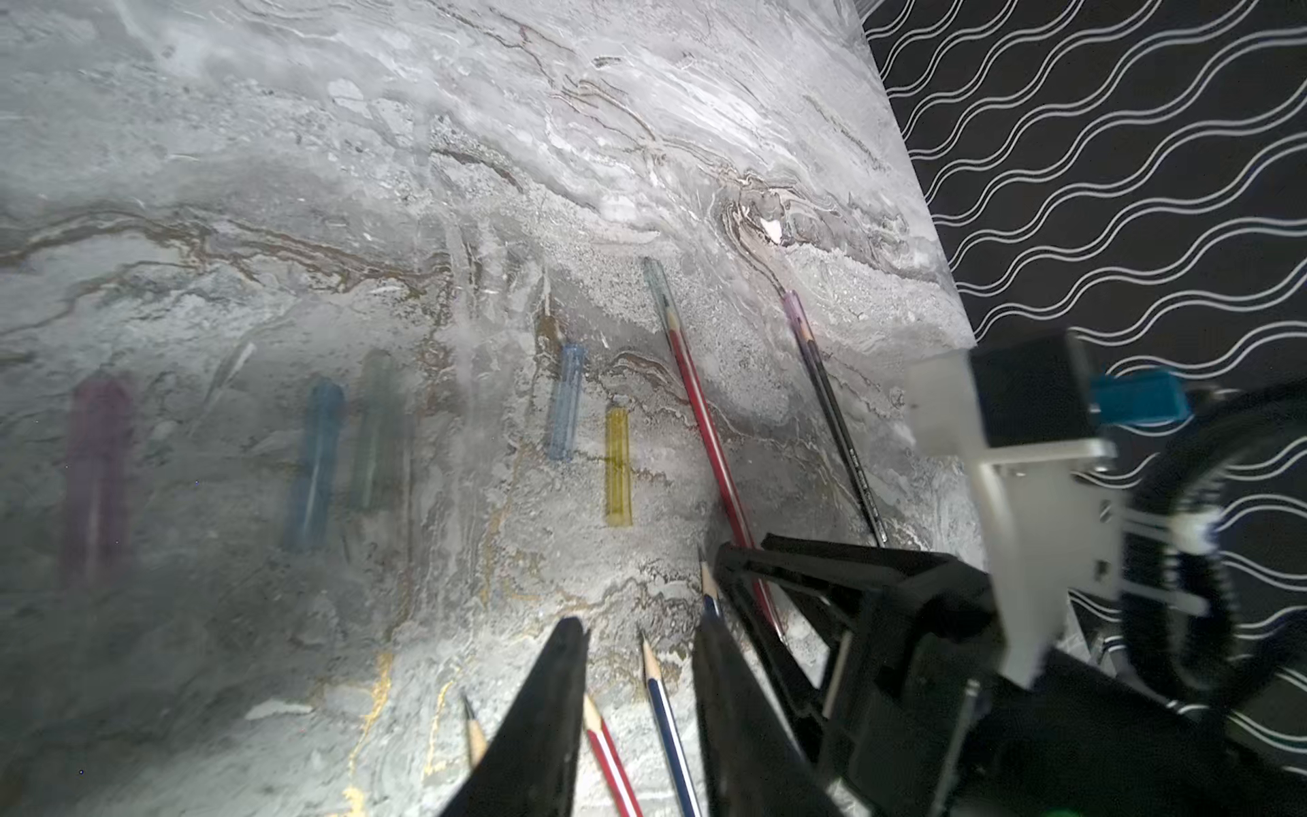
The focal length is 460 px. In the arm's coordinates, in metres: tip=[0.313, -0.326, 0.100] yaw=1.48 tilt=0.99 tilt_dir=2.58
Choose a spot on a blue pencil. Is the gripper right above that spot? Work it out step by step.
Blue pencil: at (665, 708)
Going straight down, the gripper lands at: (506, 618)
Error right in the image: about 0.066 m
Error up in the image: about -0.032 m
Image right, in the arm's axes = (cos(yaw), sin(yaw)) = (cos(1.48), sin(1.48)) = (0.091, 0.996)
Image up, in the arm's axes = (-sin(yaw), cos(yaw)) = (-0.996, 0.091)
Move = error right * image right + error up * image up = 0.066 * (0.091, 0.996) + (-0.032) * (-0.996, 0.091) = (0.038, 0.063) m
New position = tip + move = (0.313, -0.326) + (0.038, 0.063) = (0.351, -0.263) m
Distance to move = sqrt(0.038^2 + 0.063^2) = 0.074 m
Lined up (within 0.02 m)? 0.074 >= 0.02, so no
